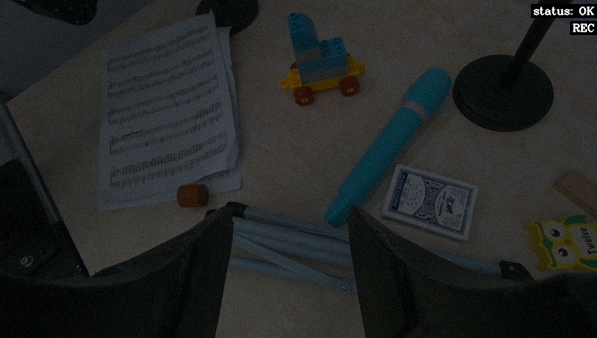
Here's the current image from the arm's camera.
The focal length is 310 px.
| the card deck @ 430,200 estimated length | 3.5 in. |
